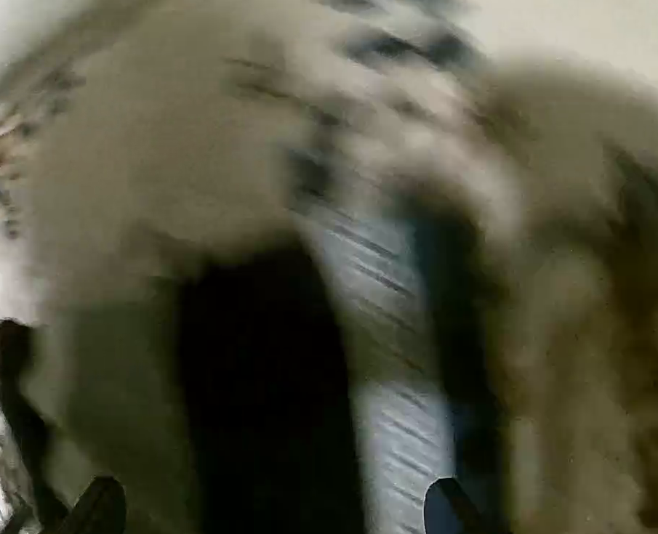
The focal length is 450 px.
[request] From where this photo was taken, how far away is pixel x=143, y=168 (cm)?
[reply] Looks like 23.2 cm.
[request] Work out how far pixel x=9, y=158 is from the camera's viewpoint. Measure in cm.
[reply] I'd estimate 29.6 cm.
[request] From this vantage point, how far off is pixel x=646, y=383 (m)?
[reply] 0.136 m or so.
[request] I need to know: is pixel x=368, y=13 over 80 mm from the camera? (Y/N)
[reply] Y.
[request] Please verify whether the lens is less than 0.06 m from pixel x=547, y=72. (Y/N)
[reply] N.
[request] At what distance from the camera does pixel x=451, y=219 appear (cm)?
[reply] Estimated at 17.0 cm.
